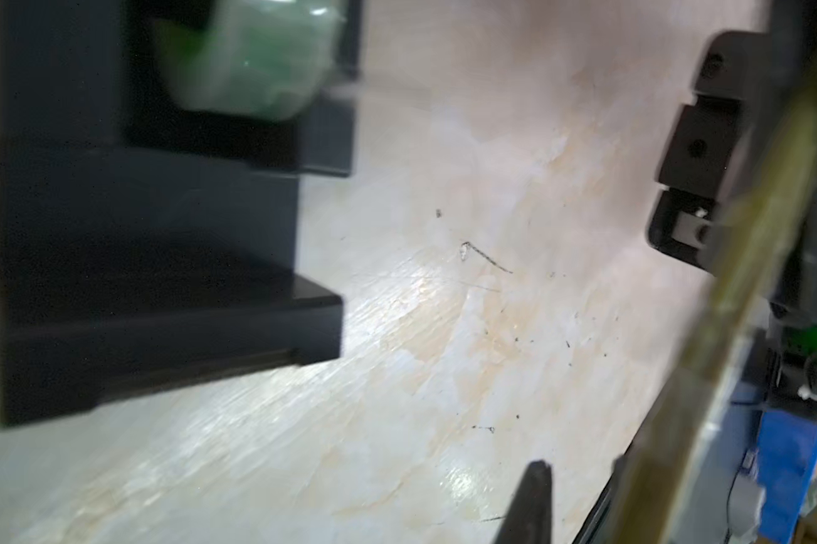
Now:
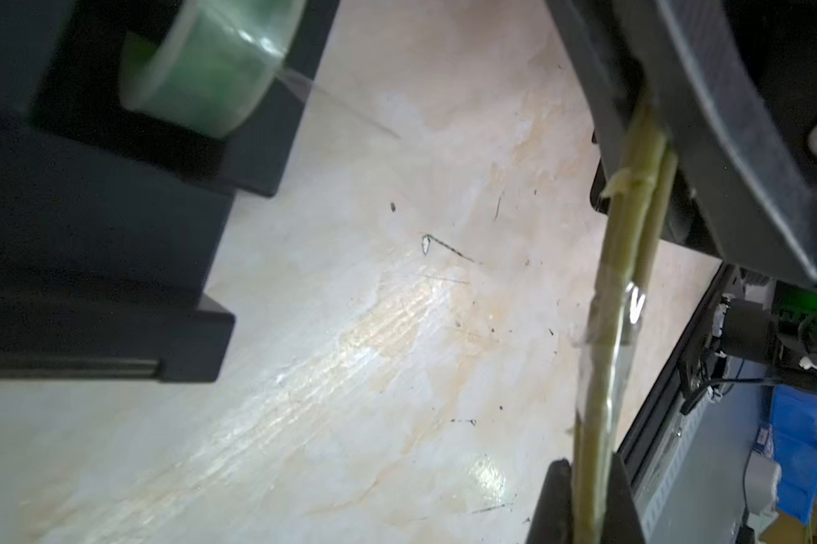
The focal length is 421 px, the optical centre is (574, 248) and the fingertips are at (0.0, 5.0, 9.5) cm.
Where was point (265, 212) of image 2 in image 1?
[325, 210]
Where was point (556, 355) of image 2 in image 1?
[571, 367]
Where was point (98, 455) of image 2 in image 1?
[154, 443]
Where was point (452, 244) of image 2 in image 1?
[487, 252]
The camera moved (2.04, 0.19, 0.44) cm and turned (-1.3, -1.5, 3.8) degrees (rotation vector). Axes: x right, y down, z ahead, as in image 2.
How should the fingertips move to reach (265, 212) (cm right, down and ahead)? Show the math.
In image 1: (325, 210)
Lens distortion: small
Corrected for the turn = (325, 210) rotated by (1.3, 1.5, -3.8) degrees = (337, 217)
Shift in x = 337 − 265 = 72 px
Pixels from centre = 337 − 574 = -237 px
Depth = (focal length × move right − pixels from centre × move ahead) ÷ shift = (421 × 2.04 − (-237) × 0.44) ÷ 72 = (858.84 − (-104.28)) ÷ 72 = 963.12 ÷ 72 = 13.4 cm
Right of the camera = (x − centre x) × depth ÷ focal length = (265 − 574) × 13.4 ÷ 421 = -9.8 cm
Down from the camera = (y − centre y) × depth ÷ focal length = (212 − 248) × 13.4 ÷ 421 = -1.1 cm
Offset = (right, down, depth) − fingertips = (-9.8, -1.1, 13.4) − (0.0, 5.0, 9.5) = (-9.8, -6.1, 3.9) cm
Is that point where the fingertips would close? no
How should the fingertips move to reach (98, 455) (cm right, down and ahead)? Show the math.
In image 1: (154, 443)
Lens distortion: small
Corrected for the turn = (154, 443) rotated by (1.3, 1.5, -3.8) degrees = (193, 453)
Shift in x = 193 − 98 = 95 px
Pixels from centre = 193 − 574 = -381 px
Depth = (focal length × move right − pixels from centre × move ahead) ÷ shift = (421 × 2.04 − (-381) × 0.44) ÷ 95 = (858.84 − (-167.64)) ÷ 95 = 1026.48 ÷ 95 = 10.8 cm
Right of the camera ≈ -12.2 cm
Down from the camera ≈ 5.0 cm
Offset = (right, down, depth) − fingertips = (-12.2, 5.0, 10.8) − (0.0, 5.0, 9.5) = (-12.2, 0.0, 1.3) cm
Is that point where the fingertips would close? no
